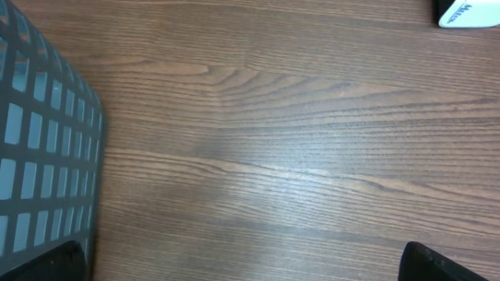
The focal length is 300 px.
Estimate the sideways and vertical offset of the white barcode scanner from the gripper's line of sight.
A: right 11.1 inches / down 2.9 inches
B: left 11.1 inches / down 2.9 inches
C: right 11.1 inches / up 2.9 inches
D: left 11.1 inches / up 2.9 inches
C

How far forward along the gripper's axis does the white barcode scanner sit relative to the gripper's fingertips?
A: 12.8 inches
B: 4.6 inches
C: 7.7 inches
A

